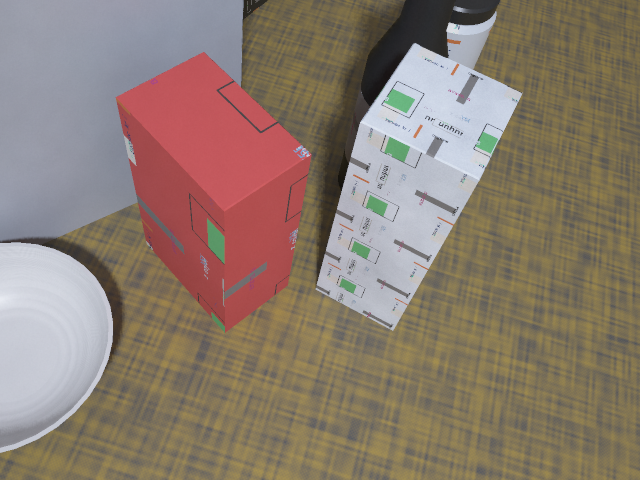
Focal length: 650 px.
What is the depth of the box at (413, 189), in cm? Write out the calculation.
Actual size ≈ 6.8 cm
Edge pixels: (350, 158), (459, 212)
Size in pixels = sqrt((459 - 350)^2 + (212 - 158)^2) = 122 px
Distance from the camera = focal length * actual size / size in pixels = 650 * 6.8 / 122 = 36.2 cm
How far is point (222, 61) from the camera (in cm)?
46.1
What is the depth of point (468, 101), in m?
0.359
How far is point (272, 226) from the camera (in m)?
0.404
